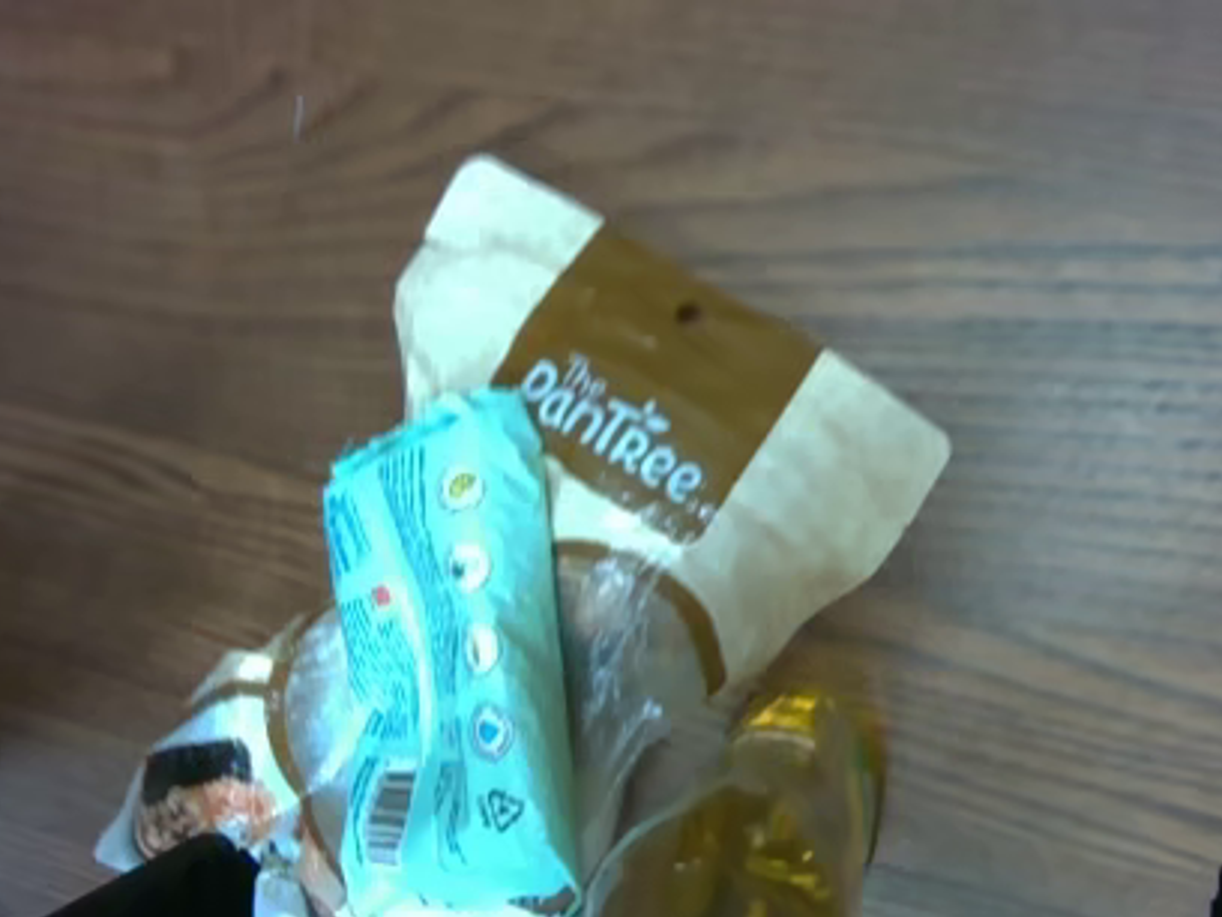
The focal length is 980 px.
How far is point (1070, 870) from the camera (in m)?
0.26
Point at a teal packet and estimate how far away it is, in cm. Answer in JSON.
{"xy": [456, 837], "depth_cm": 22.2}
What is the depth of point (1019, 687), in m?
0.26
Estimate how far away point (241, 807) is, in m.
0.27
